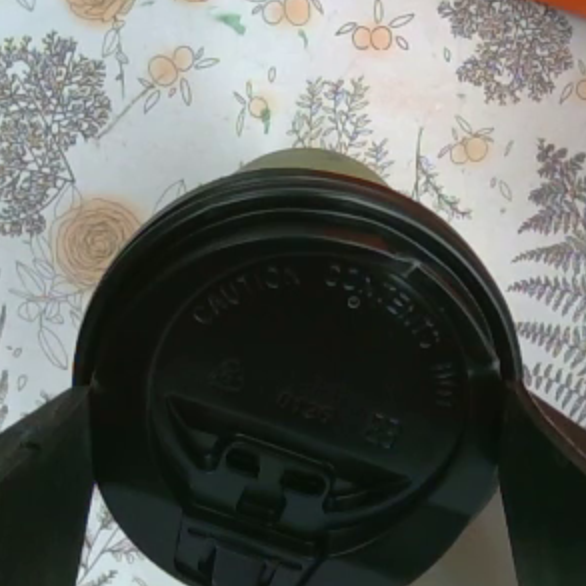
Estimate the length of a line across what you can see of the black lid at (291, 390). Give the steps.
Actual span: about 7.8 cm
Endpoints: (79, 346), (498, 433)
Apparent span = sqrt((498 - 79)^2 + (433 - 346)^2) = 428 px
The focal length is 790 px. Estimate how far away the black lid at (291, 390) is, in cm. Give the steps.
Distance = focal length * actual span / apparent span = 790 * 7.8 / 428 = 14.4 cm
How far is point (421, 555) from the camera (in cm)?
15.5
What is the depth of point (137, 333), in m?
0.14
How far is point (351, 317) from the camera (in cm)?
13.7
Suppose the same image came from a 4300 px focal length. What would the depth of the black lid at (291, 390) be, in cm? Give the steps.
Distance = focal length * actual span / apparent span = 4300 * 7.8 / 428 = 78.4 cm
